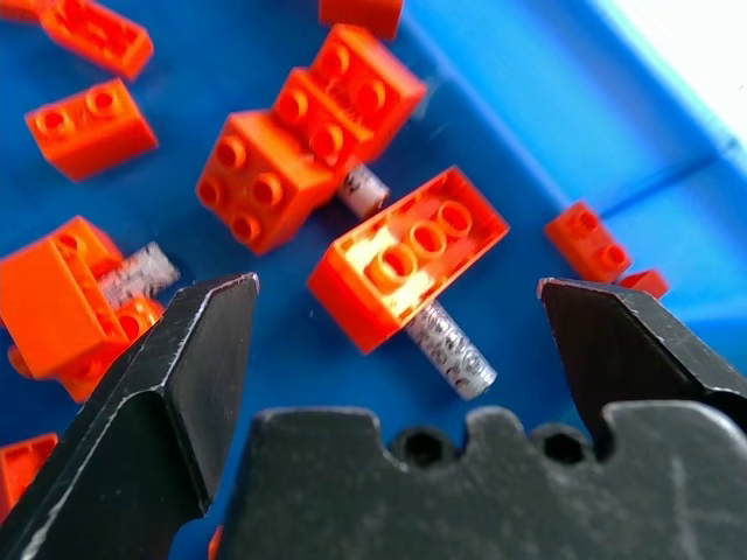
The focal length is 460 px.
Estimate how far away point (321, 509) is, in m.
0.043
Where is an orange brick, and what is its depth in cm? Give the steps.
Position in the image: (91, 131)
Edges: (42, 152), (137, 109)
Size in pixels = √((137 − 42)² + (152 − 109)²) = 104 px
Actual size ≈ 3.0 cm
Depth = focal length × actual size ÷ size in pixels = 460 × 3.0 ÷ 104 = 13.3 cm
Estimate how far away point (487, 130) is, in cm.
17.8
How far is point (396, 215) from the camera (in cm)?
13.7
